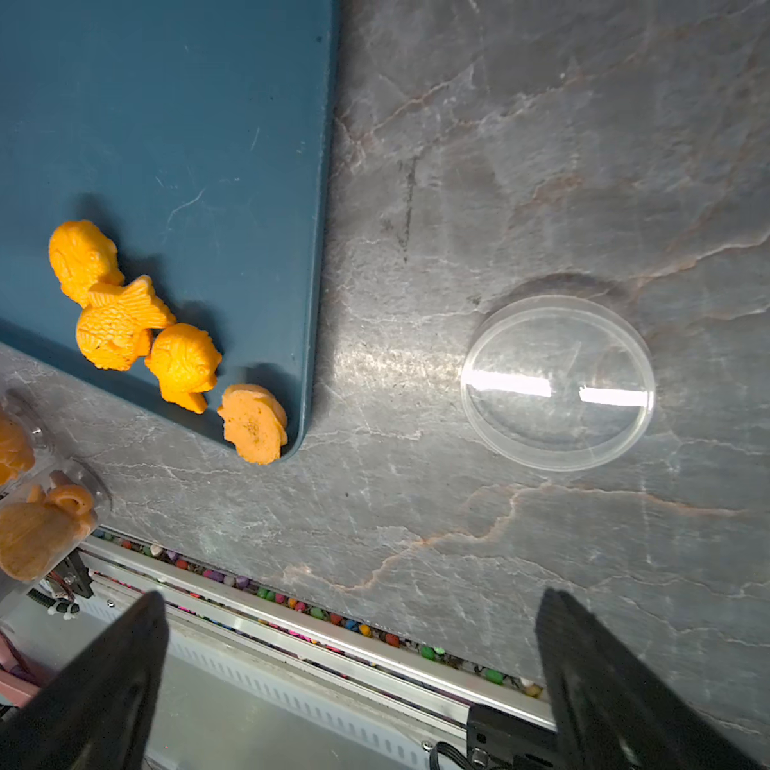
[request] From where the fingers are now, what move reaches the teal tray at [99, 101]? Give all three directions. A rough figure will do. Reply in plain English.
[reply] About 114 millimetres to the left, 104 millimetres up and 159 millimetres forward.
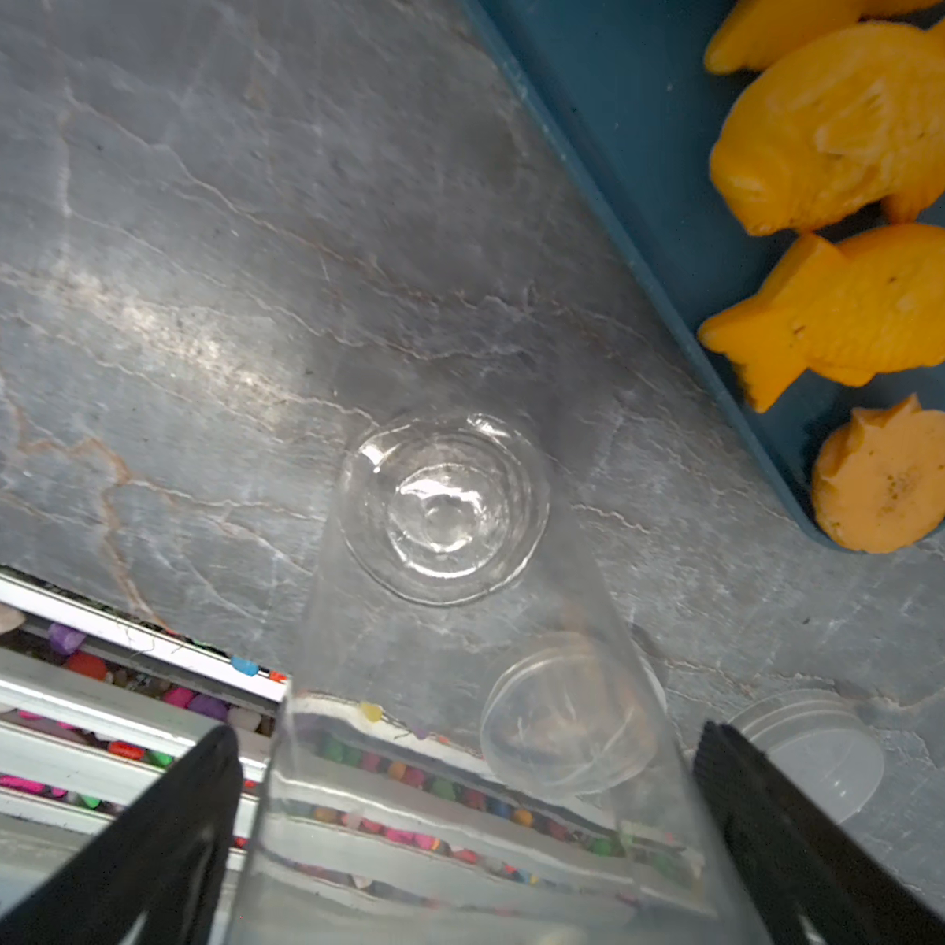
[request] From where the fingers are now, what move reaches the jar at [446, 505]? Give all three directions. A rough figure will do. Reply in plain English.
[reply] About 7 millimetres to the left, 9 millimetres up and 68 millimetres forward.
